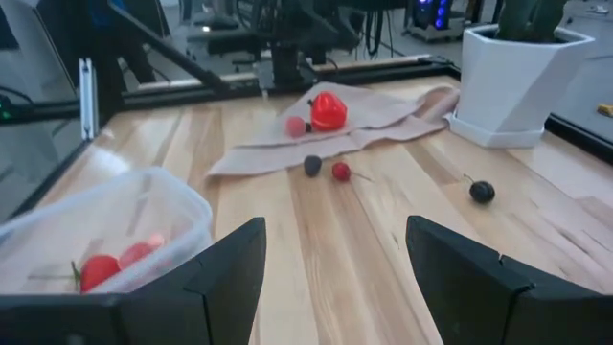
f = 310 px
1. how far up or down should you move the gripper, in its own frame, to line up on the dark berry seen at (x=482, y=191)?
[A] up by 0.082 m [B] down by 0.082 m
B
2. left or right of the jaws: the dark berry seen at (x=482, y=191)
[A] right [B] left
A
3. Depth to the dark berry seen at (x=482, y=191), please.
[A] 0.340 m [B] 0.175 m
A
